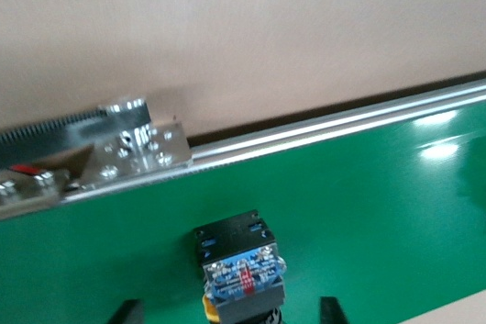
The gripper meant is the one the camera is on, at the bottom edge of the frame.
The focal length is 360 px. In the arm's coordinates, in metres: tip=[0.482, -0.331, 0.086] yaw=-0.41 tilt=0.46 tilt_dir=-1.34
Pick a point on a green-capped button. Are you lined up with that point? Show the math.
Green-capped button: at (238, 275)
Spot straight below the gripper: (232, 311)
Error right in the image ≈ 0.004 m
Error up in the image ≈ 0.019 m
Image right, in the arm's axes = (cos(yaw), sin(yaw)) = (cos(-0.41), sin(-0.41)) = (0.917, -0.399)
Image up, in the arm's axes = (-sin(yaw), cos(yaw)) = (0.399, 0.917)
Move = error right * image right + error up * image up = 0.004 * (0.917, -0.399) + 0.019 * (0.399, 0.917) = (0.011, 0.016) m
Target = tip + move = (0.482, -0.331) + (0.011, 0.016) = (0.493, -0.315) m
Length of the move = sqrt(0.011^2 + 0.016^2) = 0.019 m
Lined up (within 0.02 m)? 0.019 < 0.02, so yes
